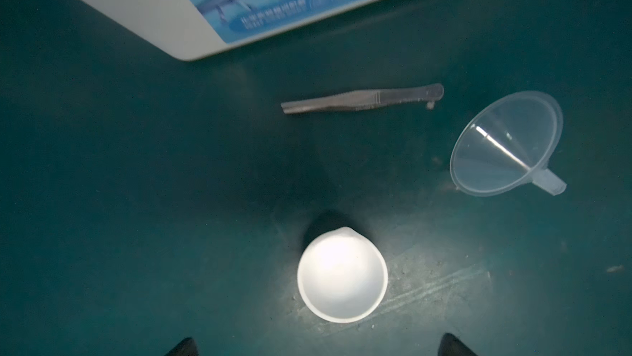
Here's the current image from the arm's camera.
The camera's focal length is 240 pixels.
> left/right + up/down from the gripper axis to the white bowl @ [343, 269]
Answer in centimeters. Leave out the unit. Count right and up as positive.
2.3, -3.1
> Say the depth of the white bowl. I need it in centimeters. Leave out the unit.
18.0
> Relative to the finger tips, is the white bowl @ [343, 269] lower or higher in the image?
higher
